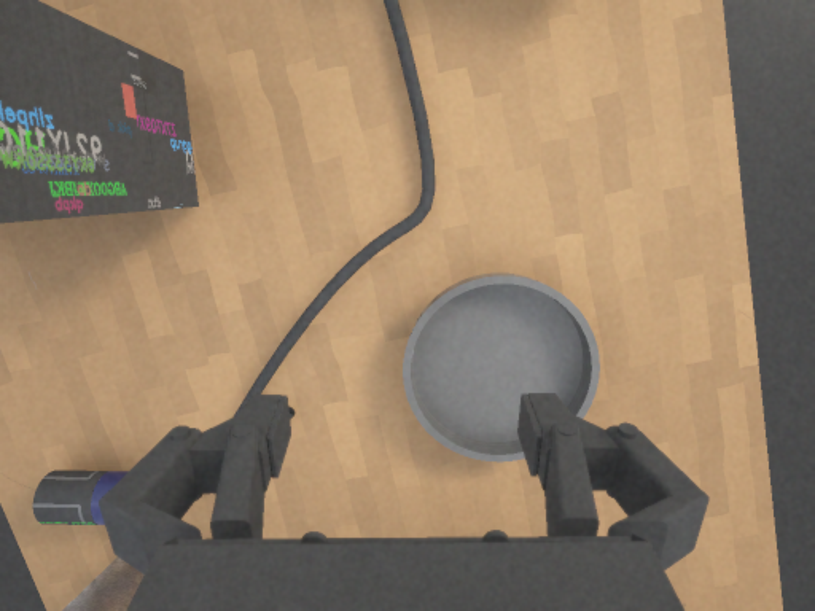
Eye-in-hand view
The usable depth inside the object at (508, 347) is 11 millimetres.
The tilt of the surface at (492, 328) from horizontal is 0°.
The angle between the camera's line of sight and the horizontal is 77°.
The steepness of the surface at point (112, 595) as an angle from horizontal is 85°.
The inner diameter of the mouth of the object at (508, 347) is 84 millimetres.
